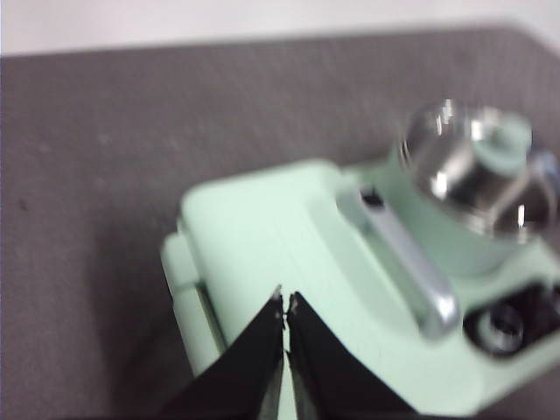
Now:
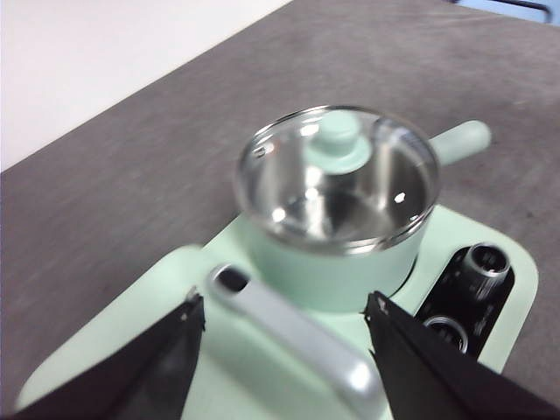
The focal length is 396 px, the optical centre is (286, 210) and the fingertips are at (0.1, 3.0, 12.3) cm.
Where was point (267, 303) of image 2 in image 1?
[394, 229]
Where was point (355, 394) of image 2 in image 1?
[438, 316]
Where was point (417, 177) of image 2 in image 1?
[543, 204]
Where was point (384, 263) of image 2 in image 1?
[485, 250]
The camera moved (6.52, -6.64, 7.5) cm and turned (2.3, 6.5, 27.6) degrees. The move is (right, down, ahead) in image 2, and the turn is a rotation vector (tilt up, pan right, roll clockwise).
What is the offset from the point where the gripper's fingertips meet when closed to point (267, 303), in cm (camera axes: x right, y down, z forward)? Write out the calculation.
Match in image 1: (394, 229)
Lens distortion: small
Corrected for the turn = (394, 229) rotated by (-2.3, -6.5, -27.6) degrees = (349, 203)
Disparity in y = 203 - 303 = -100 px
Pixels from centre = 203 - 210 = -7 px
Depth = (focal length × move down - pixels from centre × move ahead) / disparity = (396 × (-6.64) - (-7) × 7.5) / (-100) = (-2629.44 - (-52.5)) / (-100) = -2576.94 / (-100) = 25.8 cm
Right of the camera = (x - centre x) × depth / focal length = (267 - 286) × 25.8 / 396 = -1.2 cm
Down from the camera = (y - centre y) × depth / focal length = (303 - 210) × 25.8 / 396 = 6.1 cm
Offset = (right, down, depth) - fingertips = (-1.2, 6.1, 25.8) - (0.1, 3.0, 12.3) = (-1.3, 3.1, 13.5) cm
Between the fingers? no
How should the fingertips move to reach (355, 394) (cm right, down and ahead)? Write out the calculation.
Match in image 1: (438, 316)
Lens distortion: small
Corrected for the turn = (438, 316) rotated by (-2.3, -6.5, -27.6) degrees = (425, 258)
Disparity in y = 258 - 394 = -136 px
Pixels from centre = 258 - 210 = 48 px
Depth = (focal length × move down - pixels from centre × move ahead) / disparity = (396 × (-6.64) - 48 × 7.5) / (-136) = (-2629.44 - 360) / (-136) = -2989.44 / (-136) = 22.0 cm
Right of the camera = (x - centre x) × depth / focal length = (355 - 286) × 22.0 / 396 = 3.8 cm
Down from the camera = (y - centre y) × depth / focal length = (394 - 210) × 22.0 / 396 = 10.2 cm
Offset = (right, down, depth) - fingertips = (3.8, 10.2, 22.0) - (0.1, 3.0, 12.3) = (3.7, 7.2, 9.7) cm
Between the fingers? no
